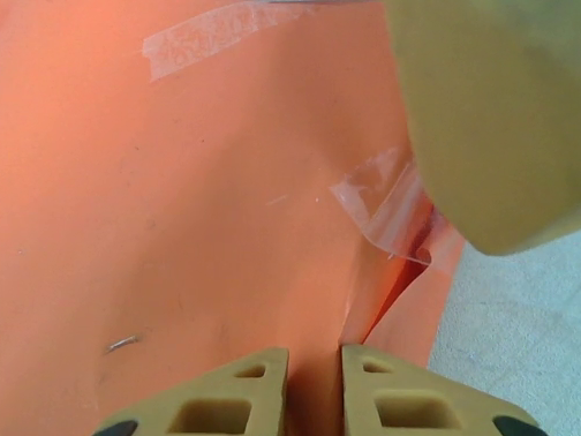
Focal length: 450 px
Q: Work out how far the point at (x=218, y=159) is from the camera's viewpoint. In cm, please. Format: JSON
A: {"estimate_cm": 12.6}
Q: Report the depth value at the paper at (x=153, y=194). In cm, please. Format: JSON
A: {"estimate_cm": 13.7}
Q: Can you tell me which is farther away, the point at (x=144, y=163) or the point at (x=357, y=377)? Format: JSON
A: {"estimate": "point at (x=144, y=163)"}
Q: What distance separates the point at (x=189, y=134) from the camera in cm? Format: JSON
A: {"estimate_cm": 13.4}
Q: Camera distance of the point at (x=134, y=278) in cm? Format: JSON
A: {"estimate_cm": 13.1}
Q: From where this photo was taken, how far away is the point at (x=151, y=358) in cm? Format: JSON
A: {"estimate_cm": 12.3}
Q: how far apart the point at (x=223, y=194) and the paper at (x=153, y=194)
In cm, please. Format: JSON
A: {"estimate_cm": 2.7}
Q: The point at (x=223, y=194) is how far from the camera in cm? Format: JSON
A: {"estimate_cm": 12.3}
